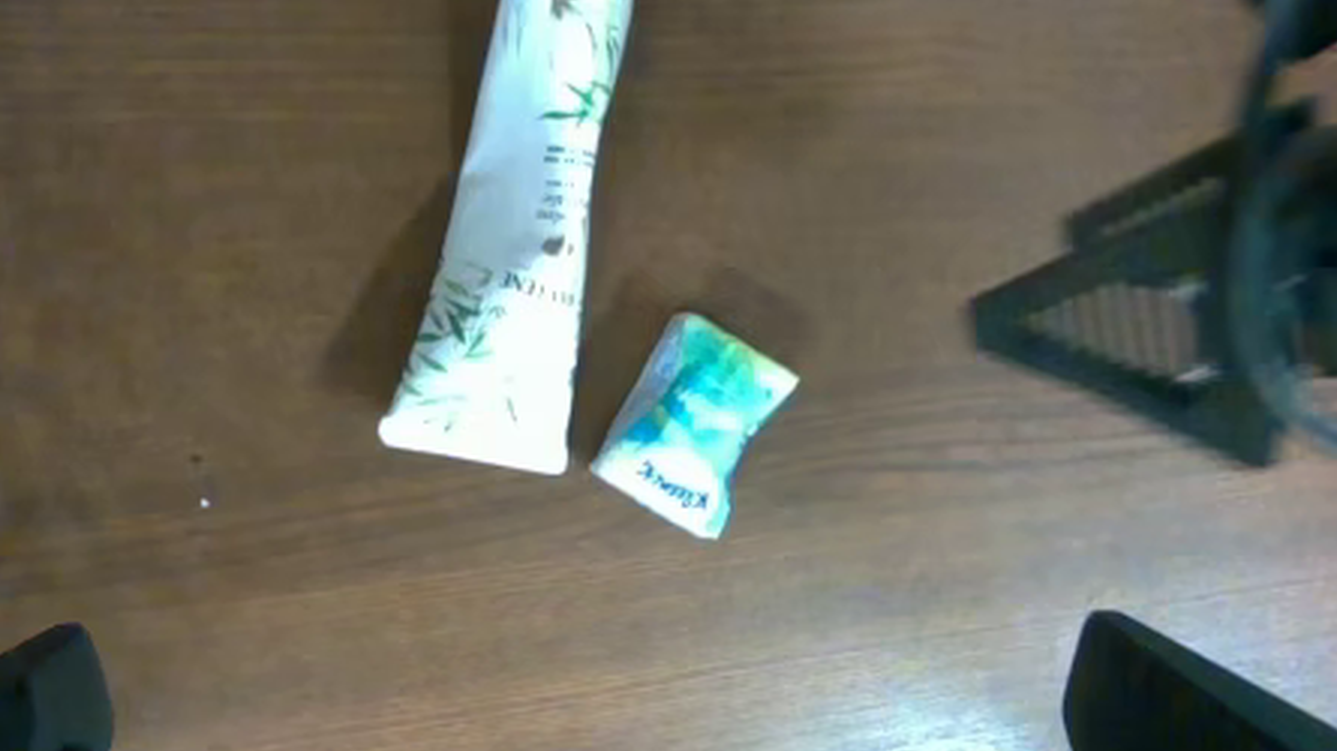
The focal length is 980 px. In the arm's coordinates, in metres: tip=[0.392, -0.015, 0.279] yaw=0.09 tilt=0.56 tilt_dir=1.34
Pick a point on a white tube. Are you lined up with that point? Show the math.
White tube: pixel (482, 407)
Going straight down, the gripper lands at: (445, 470)
Gap right in the picture: about 0.011 m
Gap up in the picture: about 0.025 m
Picture right, in the arm's axes = (cos(yaw), sin(yaw)) = (cos(0.09), sin(0.09)) = (0.996, 0.090)
Picture up, in the arm's axes = (-sin(yaw), cos(yaw)) = (-0.090, 0.996)
Move = gap right * picture right + gap up * picture up = 0.011 * (0.996, 0.090) + 0.025 * (-0.090, 0.996) = (0.009, 0.026) m
New position = tip + move = (0.392, -0.015) + (0.009, 0.026) = (0.401, 0.011) m
Distance to move = sqrt(0.009^2 + 0.026^2) = 0.028 m
Lined up (within 0.02 m)? 0.028 >= 0.02, so no
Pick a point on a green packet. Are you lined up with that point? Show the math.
Green packet: pixel (707, 392)
Going straight down, the gripper lands at: (445, 470)
Gap right in the picture: about 0.094 m
Gap up in the picture: about 0.031 m
Picture right, in the arm's axes = (cos(yaw), sin(yaw)) = (cos(0.09), sin(0.09)) = (0.996, 0.090)
Picture up, in the arm's axes = (-sin(yaw), cos(yaw)) = (-0.090, 0.996)
Move = gap right * picture right + gap up * picture up = 0.094 * (0.996, 0.090) + 0.031 * (-0.090, 0.996) = (0.091, 0.039) m
New position = tip + move = (0.392, -0.015) + (0.091, 0.039) = (0.483, 0.024) m
Distance to move = sqrt(0.091^2 + 0.039^2) = 0.099 m
Lined up (within 0.02 m)? 0.099 >= 0.02, so no
